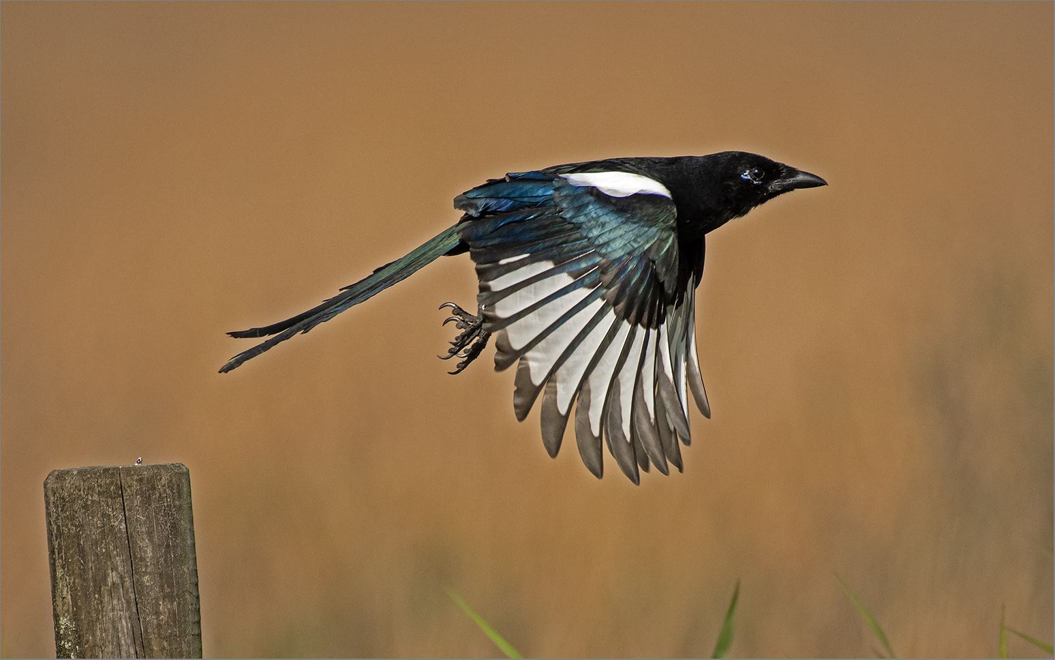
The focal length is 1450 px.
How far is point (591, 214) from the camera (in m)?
1.113
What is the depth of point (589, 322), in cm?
107.0
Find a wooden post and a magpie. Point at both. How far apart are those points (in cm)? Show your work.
Wooden post: pixel (123, 562), depth ≈ 90.3 cm
Magpie: pixel (587, 290), depth ≈ 108.0 cm
Offset in the image plane ≈ 34.4 cm
Depth offset = 108.0 − 90.3 = 17.7 cm
Total distance = √(offset in the image plane² + depth offset²) = √(34.4² + 17.7²) = 38.7 cm
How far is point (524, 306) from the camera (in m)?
1.046
